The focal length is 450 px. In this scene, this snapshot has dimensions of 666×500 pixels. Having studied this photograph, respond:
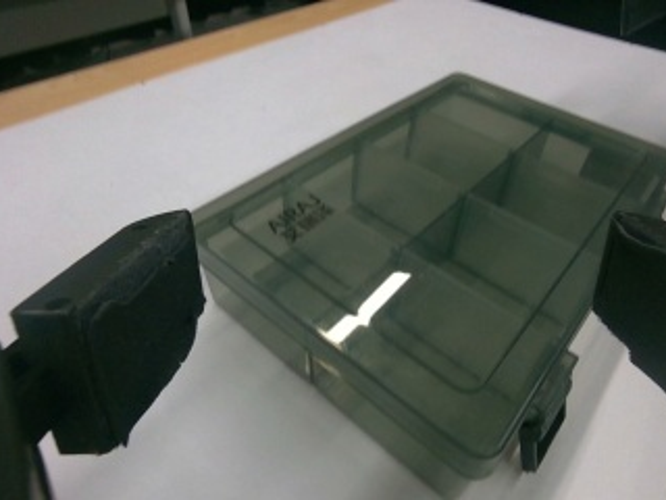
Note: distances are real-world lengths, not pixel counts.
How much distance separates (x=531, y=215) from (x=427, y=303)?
0.366ft

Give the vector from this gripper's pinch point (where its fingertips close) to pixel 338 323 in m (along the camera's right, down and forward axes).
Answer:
(-0.017, 0.016, 0.028)

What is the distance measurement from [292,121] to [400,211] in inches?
5.12

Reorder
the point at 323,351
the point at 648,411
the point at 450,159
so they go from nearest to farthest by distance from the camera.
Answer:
1. the point at 323,351
2. the point at 648,411
3. the point at 450,159

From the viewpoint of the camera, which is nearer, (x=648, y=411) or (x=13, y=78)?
(x=648, y=411)

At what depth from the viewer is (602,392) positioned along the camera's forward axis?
0.168 m

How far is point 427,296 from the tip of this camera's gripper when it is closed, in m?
0.039

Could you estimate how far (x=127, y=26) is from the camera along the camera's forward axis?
1617 mm

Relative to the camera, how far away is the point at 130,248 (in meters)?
0.077

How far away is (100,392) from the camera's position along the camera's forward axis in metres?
0.065

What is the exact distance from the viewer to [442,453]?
0.117m

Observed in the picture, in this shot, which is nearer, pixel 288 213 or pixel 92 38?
pixel 288 213

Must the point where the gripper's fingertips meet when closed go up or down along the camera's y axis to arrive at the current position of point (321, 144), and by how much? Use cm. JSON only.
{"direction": "up", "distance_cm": 5.6}

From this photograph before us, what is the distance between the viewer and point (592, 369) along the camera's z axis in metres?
0.175

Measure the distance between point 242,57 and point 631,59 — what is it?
38.0 cm

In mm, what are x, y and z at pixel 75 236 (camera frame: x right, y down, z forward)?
(-125, -7, 229)

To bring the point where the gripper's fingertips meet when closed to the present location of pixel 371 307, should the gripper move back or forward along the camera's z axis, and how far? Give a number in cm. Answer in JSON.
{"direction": "forward", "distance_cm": 3.3}

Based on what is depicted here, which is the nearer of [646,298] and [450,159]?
[646,298]

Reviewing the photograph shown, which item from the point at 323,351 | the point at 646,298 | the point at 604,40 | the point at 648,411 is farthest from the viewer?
the point at 604,40

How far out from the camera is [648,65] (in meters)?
0.417

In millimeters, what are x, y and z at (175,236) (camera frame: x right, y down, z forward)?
(-29, -2, 85)

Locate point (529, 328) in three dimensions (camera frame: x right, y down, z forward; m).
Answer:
(0.062, 0.025, 0.137)

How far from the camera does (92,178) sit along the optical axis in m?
0.264

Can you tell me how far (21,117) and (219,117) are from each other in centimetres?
15.3

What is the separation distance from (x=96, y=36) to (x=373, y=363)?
1842 millimetres

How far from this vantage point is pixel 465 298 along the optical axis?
14.7 centimetres

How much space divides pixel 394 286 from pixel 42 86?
38.2 cm
